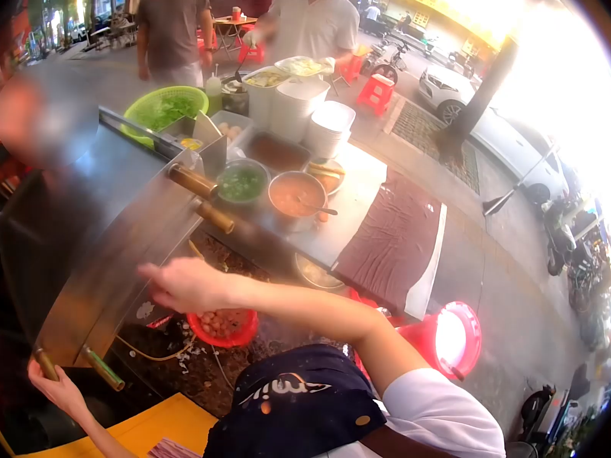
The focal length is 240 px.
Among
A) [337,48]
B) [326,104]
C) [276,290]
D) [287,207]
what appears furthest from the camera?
[337,48]

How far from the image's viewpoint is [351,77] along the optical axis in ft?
12.020

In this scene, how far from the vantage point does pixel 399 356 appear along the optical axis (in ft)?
0.797

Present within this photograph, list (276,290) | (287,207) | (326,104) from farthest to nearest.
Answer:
1. (326,104)
2. (287,207)
3. (276,290)

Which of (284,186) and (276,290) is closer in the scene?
(276,290)

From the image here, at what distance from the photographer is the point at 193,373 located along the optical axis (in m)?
1.068

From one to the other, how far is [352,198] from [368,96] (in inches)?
122.19

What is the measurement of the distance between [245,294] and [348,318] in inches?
5.41

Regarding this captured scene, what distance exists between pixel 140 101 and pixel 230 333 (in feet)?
3.988

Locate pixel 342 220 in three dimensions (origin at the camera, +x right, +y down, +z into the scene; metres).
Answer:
(0.131, -0.028, 0.821)

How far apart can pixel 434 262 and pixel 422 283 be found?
4.87 inches

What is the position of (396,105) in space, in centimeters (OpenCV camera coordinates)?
(161.2, -216.0, 349.8)

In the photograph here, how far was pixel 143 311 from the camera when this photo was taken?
0.708 m

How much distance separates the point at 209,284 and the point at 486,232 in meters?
3.337

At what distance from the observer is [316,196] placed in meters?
0.743

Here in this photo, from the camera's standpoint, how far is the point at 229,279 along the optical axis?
0.275 metres

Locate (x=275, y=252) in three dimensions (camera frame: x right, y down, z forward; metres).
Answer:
(-0.140, 0.108, 1.080)

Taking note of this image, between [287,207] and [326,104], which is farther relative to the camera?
[326,104]

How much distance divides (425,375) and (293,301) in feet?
0.607

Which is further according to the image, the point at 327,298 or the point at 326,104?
the point at 326,104

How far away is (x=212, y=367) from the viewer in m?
1.145

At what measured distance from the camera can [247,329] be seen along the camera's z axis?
1025mm

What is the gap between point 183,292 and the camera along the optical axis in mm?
246
